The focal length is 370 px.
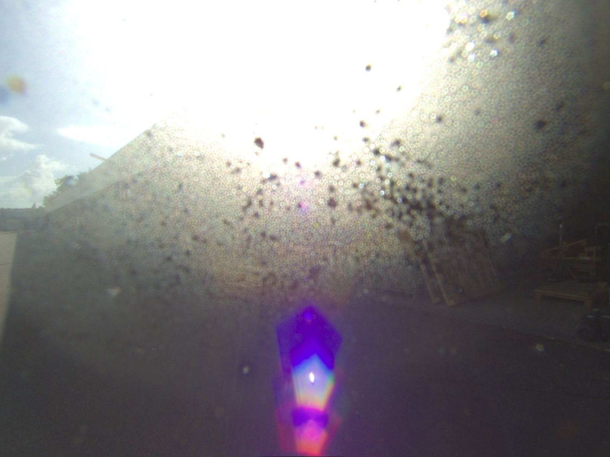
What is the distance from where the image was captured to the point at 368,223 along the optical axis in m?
7.86

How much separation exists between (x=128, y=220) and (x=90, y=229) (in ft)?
74.2

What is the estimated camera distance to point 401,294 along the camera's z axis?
6961mm

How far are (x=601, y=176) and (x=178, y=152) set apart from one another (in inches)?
677

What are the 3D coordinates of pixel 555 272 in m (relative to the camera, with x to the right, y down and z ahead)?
(5.49, 0.93, 8.24)

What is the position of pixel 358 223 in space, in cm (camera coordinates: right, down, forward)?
(112, -10, 773)

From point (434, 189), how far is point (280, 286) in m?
5.29

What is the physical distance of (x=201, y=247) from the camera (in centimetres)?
1545

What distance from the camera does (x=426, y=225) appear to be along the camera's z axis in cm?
635

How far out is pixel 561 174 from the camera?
55.2 feet

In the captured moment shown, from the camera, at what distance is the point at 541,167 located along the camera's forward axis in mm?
17427

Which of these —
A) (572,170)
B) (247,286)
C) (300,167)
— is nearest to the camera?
(247,286)

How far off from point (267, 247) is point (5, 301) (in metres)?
7.70

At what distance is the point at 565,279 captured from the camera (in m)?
7.86

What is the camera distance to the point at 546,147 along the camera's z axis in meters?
14.3

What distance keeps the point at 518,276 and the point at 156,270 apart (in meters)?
9.64

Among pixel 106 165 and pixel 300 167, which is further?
pixel 106 165

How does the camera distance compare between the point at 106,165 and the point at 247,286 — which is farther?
the point at 106,165

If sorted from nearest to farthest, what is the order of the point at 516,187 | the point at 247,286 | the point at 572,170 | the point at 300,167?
the point at 247,286
the point at 516,187
the point at 572,170
the point at 300,167

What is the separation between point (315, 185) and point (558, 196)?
39.7ft

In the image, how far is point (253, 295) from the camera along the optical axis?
7.22 meters

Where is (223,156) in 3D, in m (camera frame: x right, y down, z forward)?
(-4.84, -4.11, 22.16)

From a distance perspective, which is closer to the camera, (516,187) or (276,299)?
(276,299)
